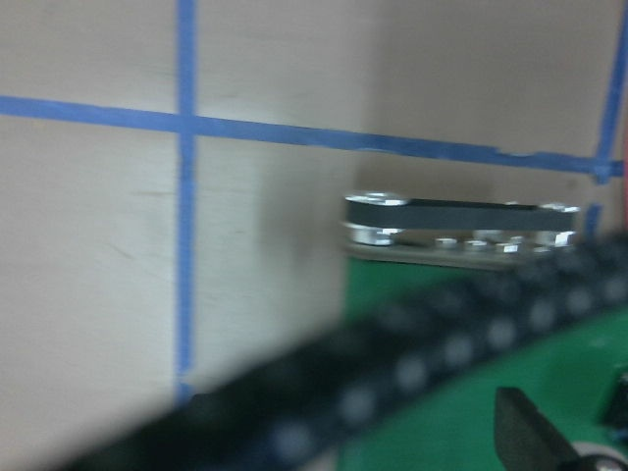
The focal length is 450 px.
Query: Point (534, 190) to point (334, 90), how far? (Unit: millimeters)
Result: That's roughly 131 mm.
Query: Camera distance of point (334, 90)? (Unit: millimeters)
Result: The depth is 250 mm.
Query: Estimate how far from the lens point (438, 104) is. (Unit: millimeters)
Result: I'd say 254 mm.
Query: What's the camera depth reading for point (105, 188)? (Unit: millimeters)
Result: Maybe 257 mm.
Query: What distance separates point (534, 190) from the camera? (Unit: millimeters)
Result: It's 268 mm away.
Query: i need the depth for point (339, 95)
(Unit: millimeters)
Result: About 250 mm from the camera.
